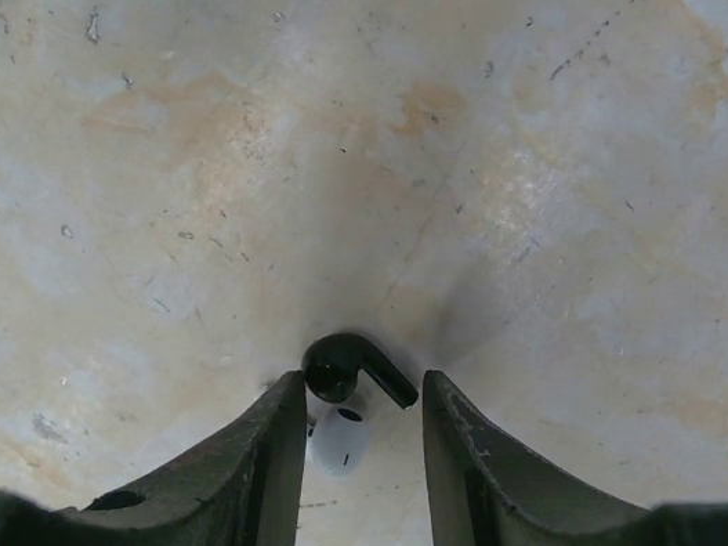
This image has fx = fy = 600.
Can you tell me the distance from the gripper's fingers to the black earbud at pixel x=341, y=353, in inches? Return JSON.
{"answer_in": 0.4}

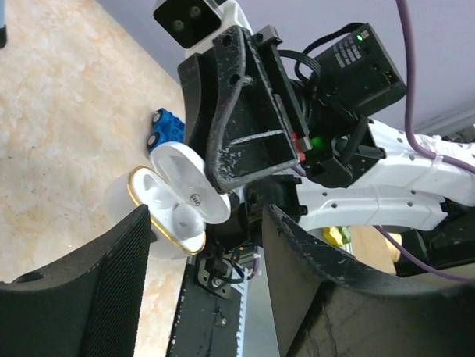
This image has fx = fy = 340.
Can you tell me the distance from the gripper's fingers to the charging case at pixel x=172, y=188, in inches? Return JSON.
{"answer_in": 1.1}

